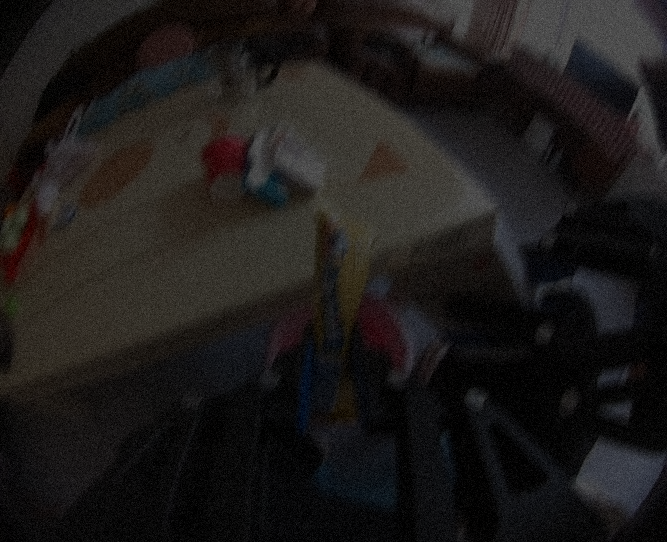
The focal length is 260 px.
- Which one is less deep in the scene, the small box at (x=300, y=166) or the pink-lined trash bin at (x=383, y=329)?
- the small box
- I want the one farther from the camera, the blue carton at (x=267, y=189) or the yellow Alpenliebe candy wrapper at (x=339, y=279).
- the blue carton
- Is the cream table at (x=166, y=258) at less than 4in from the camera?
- no
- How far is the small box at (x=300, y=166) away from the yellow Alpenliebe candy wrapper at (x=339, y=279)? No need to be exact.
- 10in
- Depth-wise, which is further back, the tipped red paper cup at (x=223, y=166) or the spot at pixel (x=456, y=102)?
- the spot at pixel (x=456, y=102)
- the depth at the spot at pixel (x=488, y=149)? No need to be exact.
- 53in
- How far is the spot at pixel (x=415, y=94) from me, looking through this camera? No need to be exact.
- 52in
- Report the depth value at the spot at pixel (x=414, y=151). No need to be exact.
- 16in
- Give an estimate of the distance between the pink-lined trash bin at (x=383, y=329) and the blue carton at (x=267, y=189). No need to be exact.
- 14in
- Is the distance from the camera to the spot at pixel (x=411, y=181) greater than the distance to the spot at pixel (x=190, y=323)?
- yes
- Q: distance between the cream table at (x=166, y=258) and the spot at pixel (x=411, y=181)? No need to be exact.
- 15in
